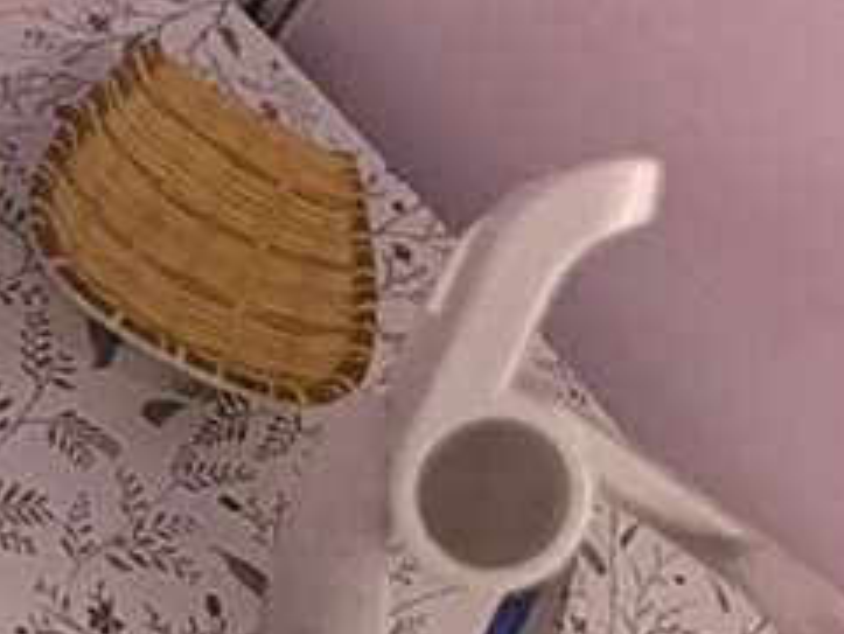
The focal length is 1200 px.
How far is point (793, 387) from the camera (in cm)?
65.6
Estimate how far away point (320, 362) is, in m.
0.520
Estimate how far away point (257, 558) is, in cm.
47.3
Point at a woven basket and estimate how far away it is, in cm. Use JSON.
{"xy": [201, 229], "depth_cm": 55.6}
